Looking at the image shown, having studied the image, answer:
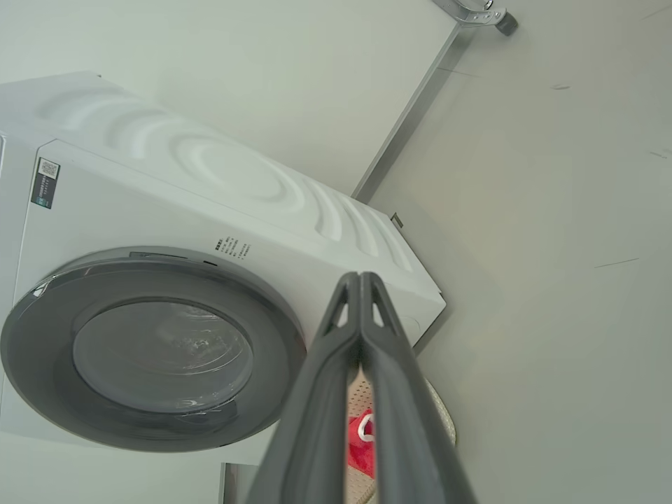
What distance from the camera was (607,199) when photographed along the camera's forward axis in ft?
1.634

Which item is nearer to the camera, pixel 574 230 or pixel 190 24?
pixel 574 230

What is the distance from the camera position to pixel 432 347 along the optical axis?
699mm

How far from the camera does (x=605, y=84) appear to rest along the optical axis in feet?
1.882

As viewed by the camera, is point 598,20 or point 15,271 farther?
point 598,20

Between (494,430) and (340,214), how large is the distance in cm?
55.2

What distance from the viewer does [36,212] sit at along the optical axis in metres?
0.462

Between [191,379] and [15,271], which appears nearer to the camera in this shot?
[15,271]

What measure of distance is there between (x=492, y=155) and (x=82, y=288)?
81.1 cm

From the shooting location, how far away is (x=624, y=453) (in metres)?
0.356

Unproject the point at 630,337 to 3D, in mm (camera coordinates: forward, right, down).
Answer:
(401, 369, 107)

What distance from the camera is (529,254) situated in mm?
583

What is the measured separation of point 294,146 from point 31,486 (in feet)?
4.589

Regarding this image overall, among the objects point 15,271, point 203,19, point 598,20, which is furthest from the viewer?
point 203,19

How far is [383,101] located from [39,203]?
2.940ft

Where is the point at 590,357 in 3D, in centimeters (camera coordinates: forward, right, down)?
(43.2, 34.1, 14.1)

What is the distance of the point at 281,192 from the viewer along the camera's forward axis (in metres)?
0.759

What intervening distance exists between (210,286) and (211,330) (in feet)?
0.509

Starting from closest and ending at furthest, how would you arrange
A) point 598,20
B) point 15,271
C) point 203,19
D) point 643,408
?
point 643,408
point 15,271
point 598,20
point 203,19

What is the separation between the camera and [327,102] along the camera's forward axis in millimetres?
1044

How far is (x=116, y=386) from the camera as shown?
0.630 meters

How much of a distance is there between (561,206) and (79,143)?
0.731 meters

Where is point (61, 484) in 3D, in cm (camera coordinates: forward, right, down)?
(106.9, -92.5, 77.8)
